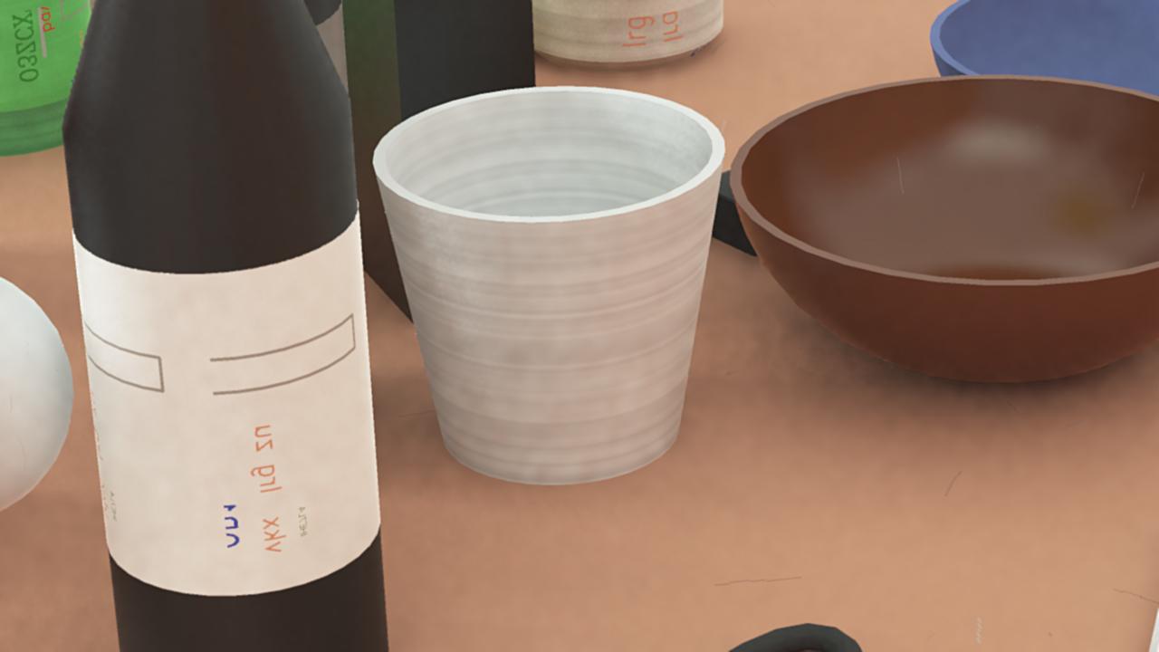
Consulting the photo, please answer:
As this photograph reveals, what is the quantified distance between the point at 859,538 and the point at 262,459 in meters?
0.173

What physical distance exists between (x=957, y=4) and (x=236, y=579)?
402mm

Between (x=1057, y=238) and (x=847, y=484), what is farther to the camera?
(x=1057, y=238)

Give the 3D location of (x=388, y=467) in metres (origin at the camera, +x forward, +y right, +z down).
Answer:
(0.838, -0.048, 0.036)

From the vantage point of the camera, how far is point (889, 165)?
936 mm

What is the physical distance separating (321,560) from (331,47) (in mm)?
155

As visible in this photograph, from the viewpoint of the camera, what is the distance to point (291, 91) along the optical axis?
66.7 cm

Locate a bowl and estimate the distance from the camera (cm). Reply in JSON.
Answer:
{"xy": [965, 216], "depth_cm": 93.5}

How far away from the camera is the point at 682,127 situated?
0.841 m

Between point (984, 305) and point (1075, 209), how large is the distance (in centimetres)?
12.2

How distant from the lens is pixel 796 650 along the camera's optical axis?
74.8 cm

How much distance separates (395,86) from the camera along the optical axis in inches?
34.81

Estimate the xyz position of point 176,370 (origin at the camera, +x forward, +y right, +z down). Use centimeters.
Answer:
(68.0, -8.3, 0.9)

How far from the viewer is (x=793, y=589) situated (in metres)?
0.776

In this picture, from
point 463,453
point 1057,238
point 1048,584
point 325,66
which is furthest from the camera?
point 1057,238

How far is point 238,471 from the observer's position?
690 mm

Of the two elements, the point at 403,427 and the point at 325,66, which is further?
the point at 403,427

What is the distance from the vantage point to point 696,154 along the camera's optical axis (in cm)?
83.5
